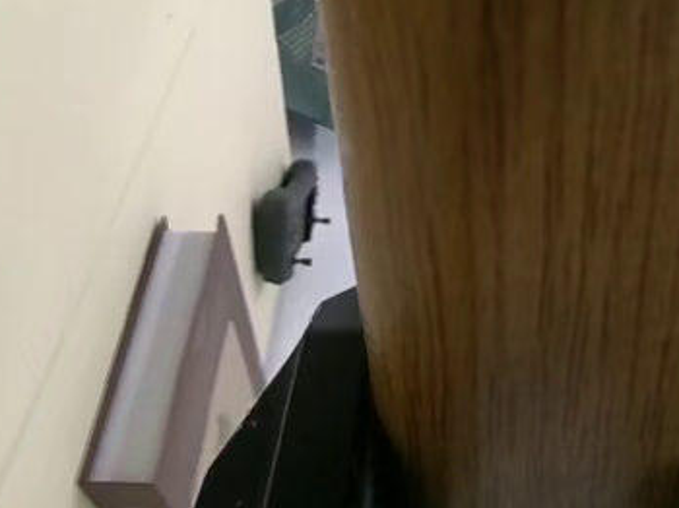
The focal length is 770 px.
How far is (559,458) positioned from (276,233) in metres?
0.62

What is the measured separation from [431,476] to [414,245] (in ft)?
0.08

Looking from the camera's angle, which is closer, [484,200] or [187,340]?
[484,200]

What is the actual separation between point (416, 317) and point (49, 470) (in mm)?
308

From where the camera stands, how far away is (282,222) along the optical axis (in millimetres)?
682

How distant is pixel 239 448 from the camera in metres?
0.07

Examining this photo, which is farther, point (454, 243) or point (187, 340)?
point (187, 340)

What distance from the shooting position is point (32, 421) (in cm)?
31.2

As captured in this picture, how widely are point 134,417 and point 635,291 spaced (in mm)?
344

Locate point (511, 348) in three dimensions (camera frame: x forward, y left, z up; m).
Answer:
(0.056, -0.013, -0.007)

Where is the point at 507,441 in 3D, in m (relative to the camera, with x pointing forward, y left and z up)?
(0.062, -0.014, -0.015)

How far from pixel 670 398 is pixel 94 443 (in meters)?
0.34

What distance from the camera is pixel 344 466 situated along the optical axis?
0.06m

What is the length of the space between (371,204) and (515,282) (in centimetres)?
1.2

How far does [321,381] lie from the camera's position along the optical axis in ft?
0.24

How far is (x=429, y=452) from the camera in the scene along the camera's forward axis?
65mm

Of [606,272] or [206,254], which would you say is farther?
[206,254]

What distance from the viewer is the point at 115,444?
1.177 ft

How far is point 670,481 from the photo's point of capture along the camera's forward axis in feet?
0.21

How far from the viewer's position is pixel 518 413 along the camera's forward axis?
2.35 inches

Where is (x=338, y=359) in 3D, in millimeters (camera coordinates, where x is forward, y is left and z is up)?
(75, 0, -10)
